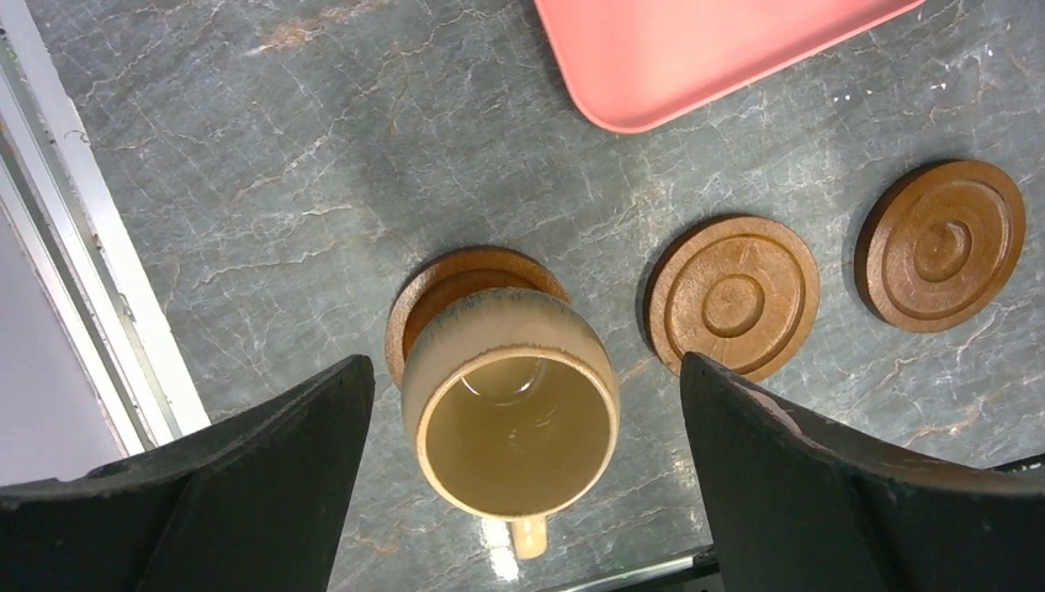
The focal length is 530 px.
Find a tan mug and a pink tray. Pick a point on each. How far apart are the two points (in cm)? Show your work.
Tan mug: at (509, 381), depth ≈ 30.8 cm
Pink tray: at (654, 56), depth ≈ 27.7 cm
Difference in the image plane ≈ 19.1 cm
Depth difference = 30.8 - 27.7 = 3.1 cm
Straight-line distance = √(difference in the image plane² + depth difference²) = √(19.1² + 3.1²) = 19.3 cm
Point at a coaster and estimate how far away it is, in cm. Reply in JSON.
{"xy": [735, 295], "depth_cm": 32.0}
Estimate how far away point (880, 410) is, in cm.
37.1
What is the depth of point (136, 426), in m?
0.299
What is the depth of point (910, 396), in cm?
37.2
